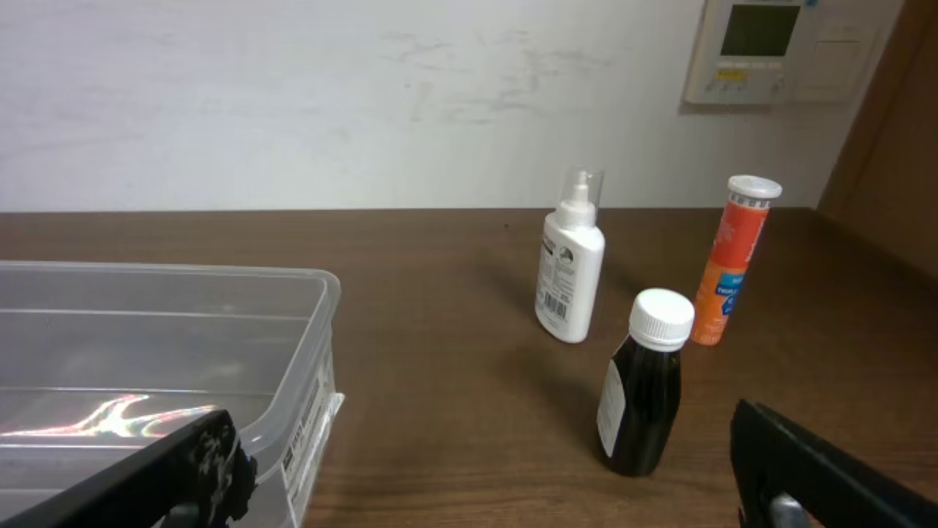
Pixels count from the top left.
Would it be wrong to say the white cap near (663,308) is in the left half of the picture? yes
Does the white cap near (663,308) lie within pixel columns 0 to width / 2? no
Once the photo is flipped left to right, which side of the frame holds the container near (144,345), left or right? right
